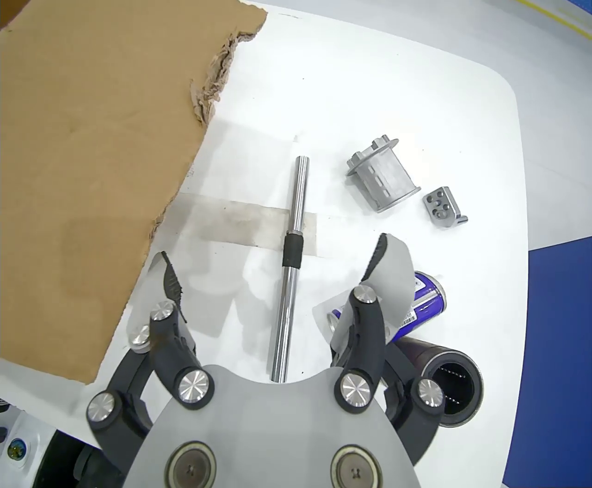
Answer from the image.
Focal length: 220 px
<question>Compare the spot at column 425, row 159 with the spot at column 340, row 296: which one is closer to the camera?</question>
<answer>That's the spot at column 340, row 296.</answer>
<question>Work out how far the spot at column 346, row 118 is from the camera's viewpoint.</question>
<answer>Roughly 27.9 cm from the viewpoint.</answer>
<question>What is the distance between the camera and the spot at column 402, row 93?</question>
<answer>The depth is 29.3 cm.</answer>
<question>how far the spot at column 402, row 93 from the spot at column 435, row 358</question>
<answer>roughly 32.9 cm</answer>
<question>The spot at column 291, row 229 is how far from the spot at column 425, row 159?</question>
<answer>About 20.0 cm.</answer>
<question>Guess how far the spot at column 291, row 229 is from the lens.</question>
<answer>Depth: 23.2 cm.</answer>
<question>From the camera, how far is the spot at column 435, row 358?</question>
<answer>The depth is 14.9 cm.</answer>
